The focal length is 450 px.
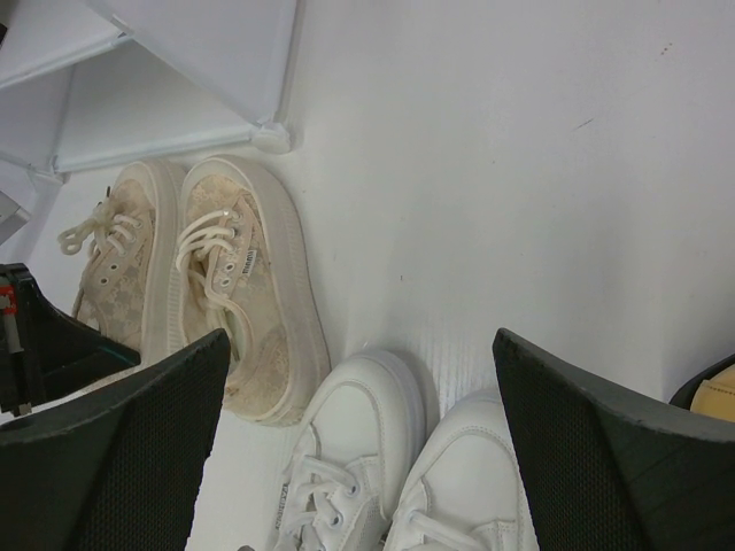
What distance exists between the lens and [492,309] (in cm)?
30.3

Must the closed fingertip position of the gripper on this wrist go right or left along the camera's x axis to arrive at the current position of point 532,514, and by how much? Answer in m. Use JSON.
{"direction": "right", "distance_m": 0.045}

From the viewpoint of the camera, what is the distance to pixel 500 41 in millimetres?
342

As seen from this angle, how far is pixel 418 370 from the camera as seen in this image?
0.319 m

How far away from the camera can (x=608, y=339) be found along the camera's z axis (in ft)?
0.873

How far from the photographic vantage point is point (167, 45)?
0.312 m

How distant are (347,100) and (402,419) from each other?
27.9cm

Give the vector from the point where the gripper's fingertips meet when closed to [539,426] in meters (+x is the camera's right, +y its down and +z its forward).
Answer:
(0.045, 0.016, -0.039)

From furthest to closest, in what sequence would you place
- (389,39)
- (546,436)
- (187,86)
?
1. (187,86)
2. (389,39)
3. (546,436)

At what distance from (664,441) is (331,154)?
367mm

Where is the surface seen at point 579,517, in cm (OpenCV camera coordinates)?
(4.3, 4.9, 9.0)

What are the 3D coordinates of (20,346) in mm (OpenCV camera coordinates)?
(-243, 49, 311)

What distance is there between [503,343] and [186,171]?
44.9 cm

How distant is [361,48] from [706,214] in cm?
30.5

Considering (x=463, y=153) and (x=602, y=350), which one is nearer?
(x=602, y=350)

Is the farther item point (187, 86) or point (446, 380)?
point (187, 86)

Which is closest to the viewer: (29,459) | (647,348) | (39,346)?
(29,459)

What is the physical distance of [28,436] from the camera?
6.7 centimetres

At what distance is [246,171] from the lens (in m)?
0.387

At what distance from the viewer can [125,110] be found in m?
0.563

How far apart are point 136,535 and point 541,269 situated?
0.266m

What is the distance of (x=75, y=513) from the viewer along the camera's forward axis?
0.231 ft

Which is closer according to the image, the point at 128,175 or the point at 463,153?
the point at 463,153

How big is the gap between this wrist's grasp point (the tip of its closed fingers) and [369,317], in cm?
19.8

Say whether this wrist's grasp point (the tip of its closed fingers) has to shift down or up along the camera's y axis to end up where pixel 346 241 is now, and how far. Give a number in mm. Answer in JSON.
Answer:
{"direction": "up", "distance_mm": 50}

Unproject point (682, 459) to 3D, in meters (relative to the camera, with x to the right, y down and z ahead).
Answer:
(0.043, 0.025, 0.060)

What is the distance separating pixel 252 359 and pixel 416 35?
29.9 cm
